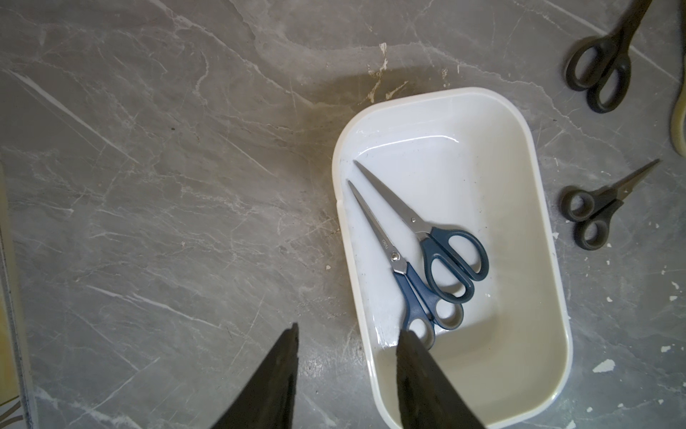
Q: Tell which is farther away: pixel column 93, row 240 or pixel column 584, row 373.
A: pixel column 584, row 373
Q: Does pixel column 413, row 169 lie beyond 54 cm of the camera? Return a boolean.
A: False
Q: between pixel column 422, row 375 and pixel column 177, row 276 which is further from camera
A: pixel column 177, row 276
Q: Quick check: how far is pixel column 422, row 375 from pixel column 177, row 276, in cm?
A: 24.0
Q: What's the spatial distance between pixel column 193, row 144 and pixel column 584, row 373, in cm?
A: 46.4
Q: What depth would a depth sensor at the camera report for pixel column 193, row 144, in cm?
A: 23.1
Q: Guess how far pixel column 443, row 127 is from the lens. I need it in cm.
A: 23.9
